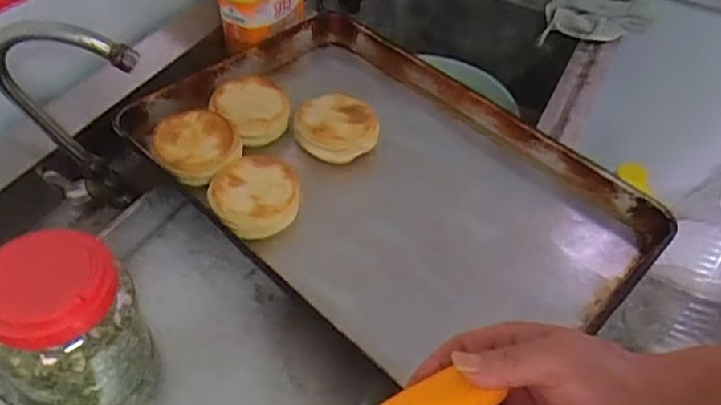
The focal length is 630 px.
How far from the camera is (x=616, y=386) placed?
1.213 feet

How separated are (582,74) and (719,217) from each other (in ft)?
2.322

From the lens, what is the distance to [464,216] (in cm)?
83.4

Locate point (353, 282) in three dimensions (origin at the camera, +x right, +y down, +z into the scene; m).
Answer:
(-0.008, 0.090, 0.713)

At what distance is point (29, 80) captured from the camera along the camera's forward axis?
2.653ft

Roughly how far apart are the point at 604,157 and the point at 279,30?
90.1 centimetres

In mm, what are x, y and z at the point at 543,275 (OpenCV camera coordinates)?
(224, 89, 766)

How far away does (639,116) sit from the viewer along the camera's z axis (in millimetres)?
1420

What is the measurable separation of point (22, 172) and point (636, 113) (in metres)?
1.221

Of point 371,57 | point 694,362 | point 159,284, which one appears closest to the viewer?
point 694,362

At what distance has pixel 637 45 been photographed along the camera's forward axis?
1.271 meters

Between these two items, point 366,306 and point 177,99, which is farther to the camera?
point 177,99

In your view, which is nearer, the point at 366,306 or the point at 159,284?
the point at 366,306

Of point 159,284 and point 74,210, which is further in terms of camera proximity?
point 74,210

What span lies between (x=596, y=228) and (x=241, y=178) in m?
0.464

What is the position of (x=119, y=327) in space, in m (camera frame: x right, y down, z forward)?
(-0.216, 0.112, 0.572)

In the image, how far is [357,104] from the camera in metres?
0.897

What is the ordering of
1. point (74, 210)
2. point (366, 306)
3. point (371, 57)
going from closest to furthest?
point (366, 306) → point (74, 210) → point (371, 57)

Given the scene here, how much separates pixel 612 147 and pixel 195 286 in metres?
1.090

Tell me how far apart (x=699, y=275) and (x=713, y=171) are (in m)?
0.328

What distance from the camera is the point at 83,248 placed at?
0.569 m

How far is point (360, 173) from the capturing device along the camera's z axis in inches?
33.74

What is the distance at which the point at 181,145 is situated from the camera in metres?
0.803
